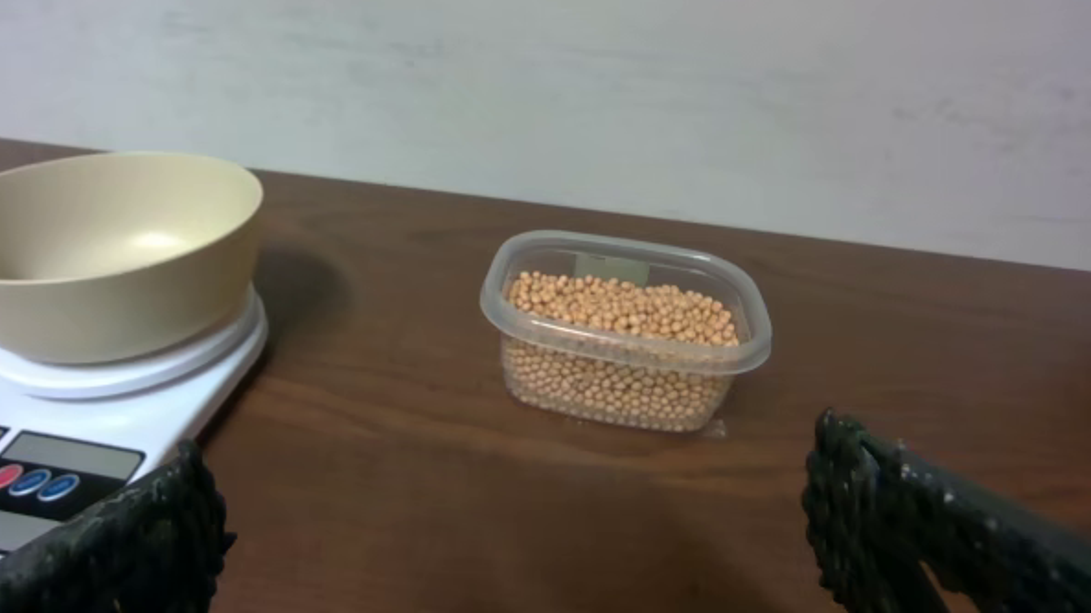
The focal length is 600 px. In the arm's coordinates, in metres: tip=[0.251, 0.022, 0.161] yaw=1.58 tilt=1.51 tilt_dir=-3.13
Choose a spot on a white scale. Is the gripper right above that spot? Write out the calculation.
White scale: at (37, 435)
Going straight down, the gripper lands: below the image
Error right in the image: about -0.213 m
Error up in the image: about 0.147 m
Image right, in the arm's axes = (cos(yaw), sin(yaw)) = (cos(1.58), sin(1.58)) = (-0.009, 1.000)
Image up, in the arm's axes = (-sin(yaw), cos(yaw)) = (-1.000, -0.009)
Move = error right * image right + error up * image up = -0.213 * (-0.009, 1.000) + 0.147 * (-1.000, -0.009) = (-0.145, -0.214) m
Goal = tip + move = (0.251, 0.022) + (-0.145, -0.214) = (0.106, -0.192) m
Distance to move = sqrt((-0.145)^2 + (-0.214)^2) = 0.258 m
Lined up (within 0.02 m)? 0.258 >= 0.02, so no
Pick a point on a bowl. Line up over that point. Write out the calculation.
Bowl: at (87, 253)
Going straight down, the gripper lands: below the image
Error right in the image: about -0.256 m
Error up in the image: about 0.270 m
Image right, in the arm's axes = (cos(yaw), sin(yaw)) = (cos(1.58), sin(1.58)) = (-0.009, 1.000)
Image up, in the arm's axes = (-sin(yaw), cos(yaw)) = (-1.000, -0.009)
Move = error right * image right + error up * image up = -0.256 * (-0.009, 1.000) + 0.270 * (-1.000, -0.009) = (-0.268, -0.258) m
Goal = tip + move = (0.251, 0.022) + (-0.268, -0.258) = (-0.017, -0.236) m
Distance to move = sqrt((-0.268)^2 + (-0.258)^2) = 0.372 m
Lined up before moving (within 0.02 m)? 0.372 >= 0.02, so no
